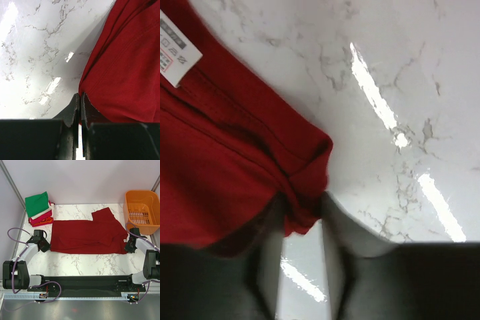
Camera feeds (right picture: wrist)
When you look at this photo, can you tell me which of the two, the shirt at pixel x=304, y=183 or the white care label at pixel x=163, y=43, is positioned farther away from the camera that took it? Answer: The shirt lies farther out.
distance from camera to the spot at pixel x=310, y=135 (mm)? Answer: I'd estimate 132 mm.
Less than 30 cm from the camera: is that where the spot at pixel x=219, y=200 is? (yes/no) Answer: Yes
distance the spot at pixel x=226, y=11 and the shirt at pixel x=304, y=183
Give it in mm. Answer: Estimated: 88 mm.
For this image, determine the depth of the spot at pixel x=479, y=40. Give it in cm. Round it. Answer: Maybe 12 cm.
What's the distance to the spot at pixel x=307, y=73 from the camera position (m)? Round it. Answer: Roughly 0.12 m.
